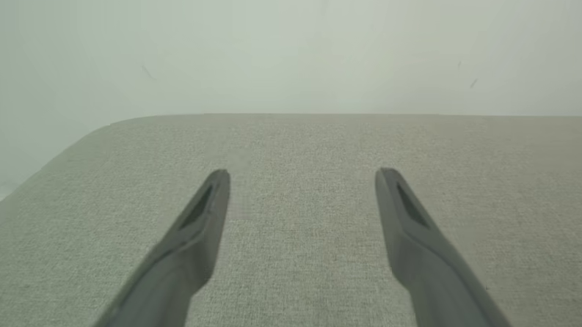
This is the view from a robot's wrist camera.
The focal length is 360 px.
3D dist the surface at x=443, y=26 to the surface at x=530, y=252 (meters) = 0.469
camera-to-surface at x=233, y=48 distance (meters) = 0.641
the surface at x=496, y=262 distance from viewpoint (meters) = 0.244
